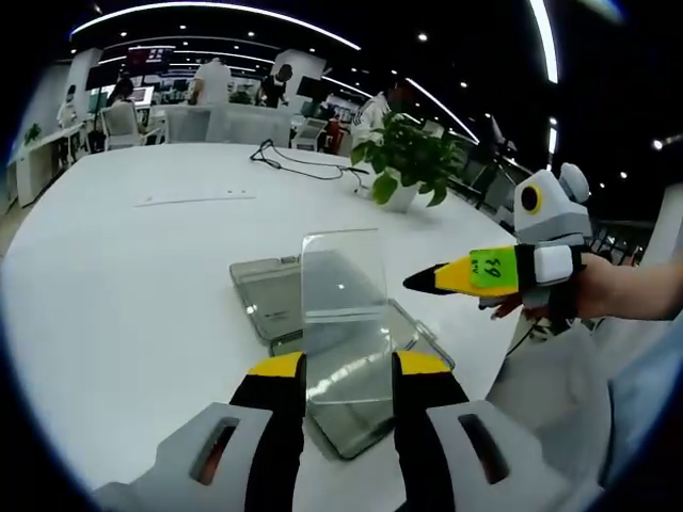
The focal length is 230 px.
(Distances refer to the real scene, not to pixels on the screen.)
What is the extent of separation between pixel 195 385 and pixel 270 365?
0.132 meters

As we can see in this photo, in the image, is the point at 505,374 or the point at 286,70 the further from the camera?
the point at 286,70

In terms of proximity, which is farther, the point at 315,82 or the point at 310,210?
the point at 315,82

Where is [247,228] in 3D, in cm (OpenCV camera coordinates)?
(-17.4, -4.6, 36.3)

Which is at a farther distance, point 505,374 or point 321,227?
point 321,227

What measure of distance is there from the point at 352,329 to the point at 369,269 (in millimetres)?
39

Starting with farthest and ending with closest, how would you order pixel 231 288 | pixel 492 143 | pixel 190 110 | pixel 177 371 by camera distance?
1. pixel 492 143
2. pixel 190 110
3. pixel 231 288
4. pixel 177 371

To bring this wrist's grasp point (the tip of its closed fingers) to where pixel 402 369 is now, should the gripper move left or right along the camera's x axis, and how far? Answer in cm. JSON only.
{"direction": "right", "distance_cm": 2.1}

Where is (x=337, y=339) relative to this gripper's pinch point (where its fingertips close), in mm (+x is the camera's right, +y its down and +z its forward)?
(-9, -9, 9)

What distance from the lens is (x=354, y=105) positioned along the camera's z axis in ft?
14.462

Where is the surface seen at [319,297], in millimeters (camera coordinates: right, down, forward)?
(-17, 26, 137)

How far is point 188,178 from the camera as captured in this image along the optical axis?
443 millimetres

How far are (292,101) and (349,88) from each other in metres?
1.984

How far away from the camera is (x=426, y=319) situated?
32.6 cm

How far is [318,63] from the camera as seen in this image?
3.716 metres

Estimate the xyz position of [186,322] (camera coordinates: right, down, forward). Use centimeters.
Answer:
(-17.2, 7.2, 18.7)

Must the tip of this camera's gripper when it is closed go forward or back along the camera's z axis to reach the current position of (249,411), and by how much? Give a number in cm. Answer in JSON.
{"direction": "back", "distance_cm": 6.1}

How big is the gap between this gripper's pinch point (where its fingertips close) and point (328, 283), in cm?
5.0

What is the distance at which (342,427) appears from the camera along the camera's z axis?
161mm

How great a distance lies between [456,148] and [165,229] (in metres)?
0.783

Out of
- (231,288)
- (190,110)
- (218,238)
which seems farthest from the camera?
(190,110)

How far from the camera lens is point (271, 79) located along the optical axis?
263.6cm

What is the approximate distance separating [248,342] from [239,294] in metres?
0.051

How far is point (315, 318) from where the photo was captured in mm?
132

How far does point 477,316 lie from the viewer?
0.377 meters

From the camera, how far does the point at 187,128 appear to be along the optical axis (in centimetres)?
107.3
